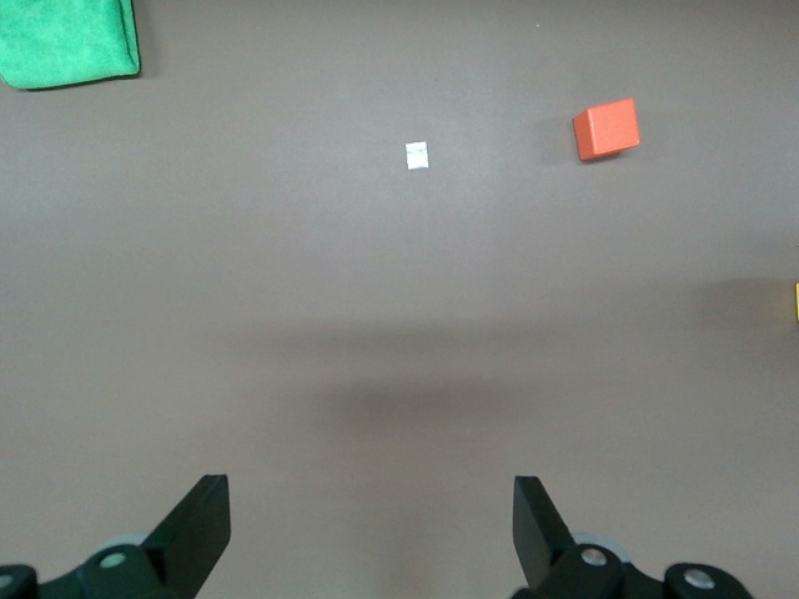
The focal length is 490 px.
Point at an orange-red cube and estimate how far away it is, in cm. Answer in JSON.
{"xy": [606, 127], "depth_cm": 51.0}
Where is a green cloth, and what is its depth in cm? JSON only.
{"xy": [56, 43], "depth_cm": 54.5}
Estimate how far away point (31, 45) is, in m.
0.547
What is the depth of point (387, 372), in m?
0.611
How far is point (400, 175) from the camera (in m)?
0.570
